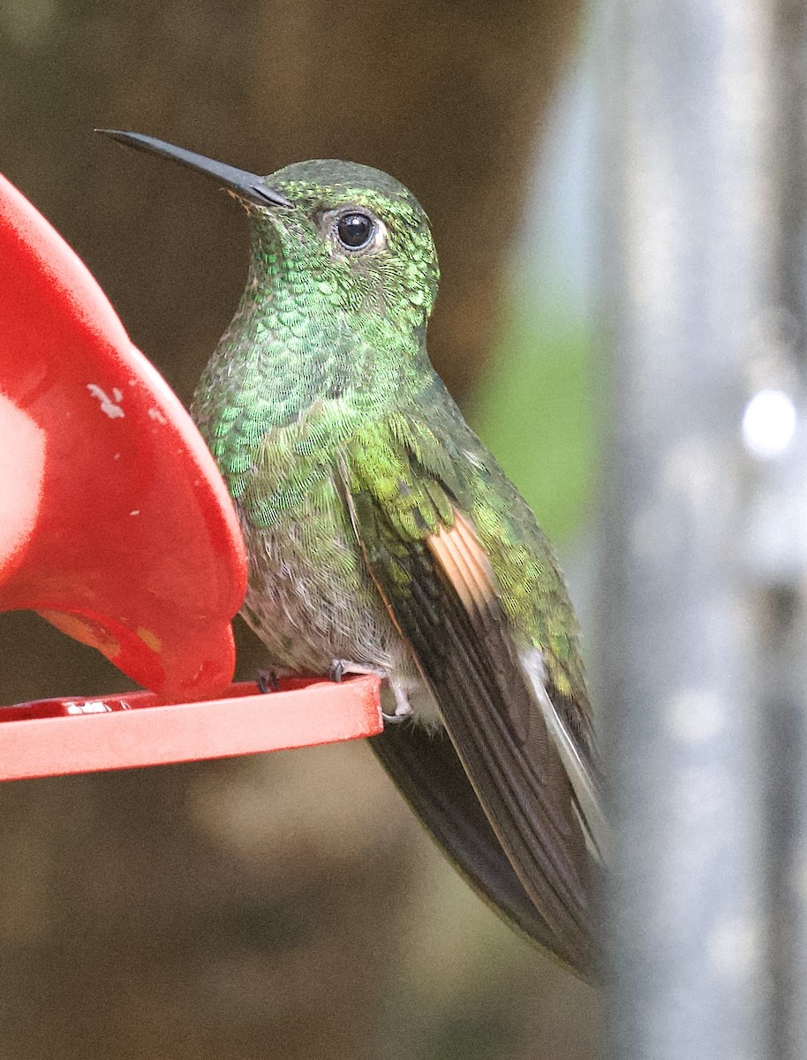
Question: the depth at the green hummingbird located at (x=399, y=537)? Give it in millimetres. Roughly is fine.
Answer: 170

